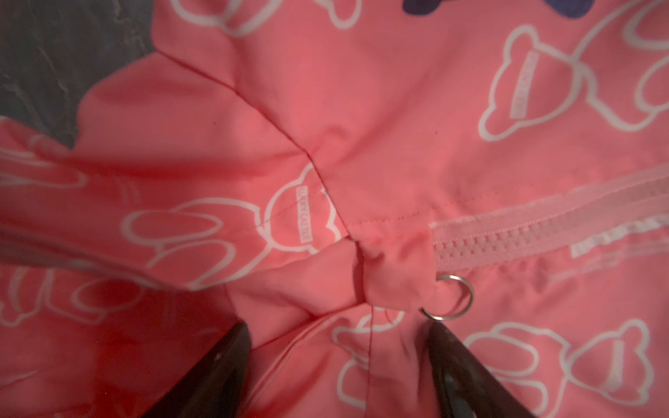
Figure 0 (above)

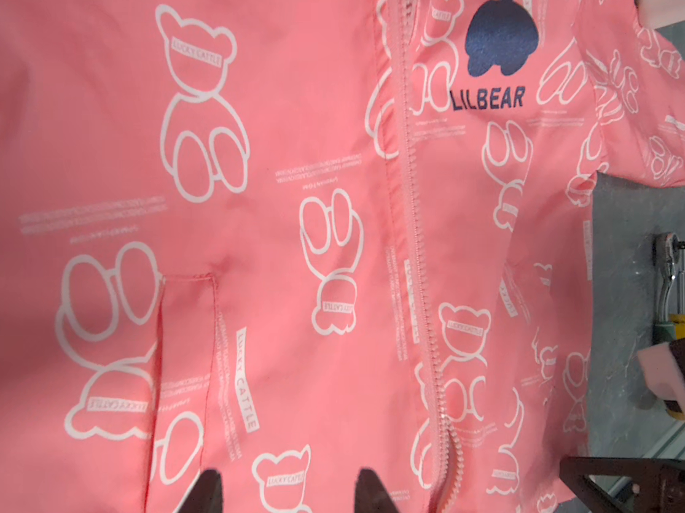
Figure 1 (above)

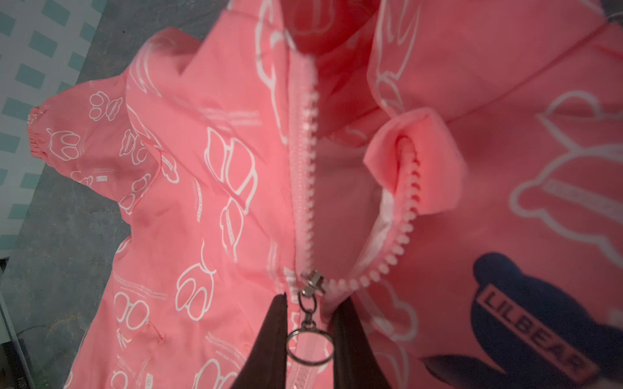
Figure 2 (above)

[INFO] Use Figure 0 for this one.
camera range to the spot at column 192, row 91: 8 centimeters
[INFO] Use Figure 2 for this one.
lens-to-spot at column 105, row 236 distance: 27 centimeters
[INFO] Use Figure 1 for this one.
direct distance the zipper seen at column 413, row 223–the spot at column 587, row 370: 23 centimeters
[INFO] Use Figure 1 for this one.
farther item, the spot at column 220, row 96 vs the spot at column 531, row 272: the spot at column 531, row 272
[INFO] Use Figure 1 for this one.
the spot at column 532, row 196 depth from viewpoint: 29 centimeters
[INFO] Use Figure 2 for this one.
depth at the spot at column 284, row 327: 8 centimeters
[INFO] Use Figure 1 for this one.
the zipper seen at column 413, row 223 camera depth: 22 centimeters
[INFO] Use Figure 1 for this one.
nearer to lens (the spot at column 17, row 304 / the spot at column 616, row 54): the spot at column 17, row 304
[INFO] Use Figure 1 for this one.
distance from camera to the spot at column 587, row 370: 36 centimeters
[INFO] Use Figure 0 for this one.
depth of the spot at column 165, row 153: 8 centimeters
